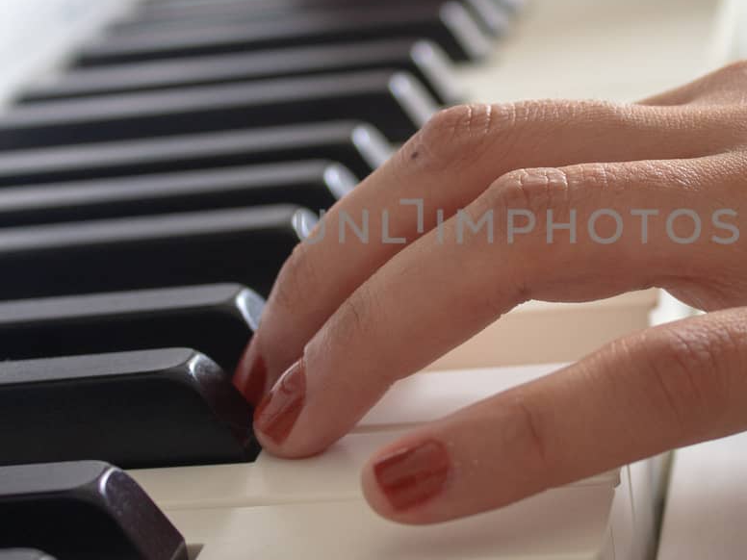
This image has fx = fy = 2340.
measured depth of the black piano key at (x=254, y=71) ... 15.6 inches
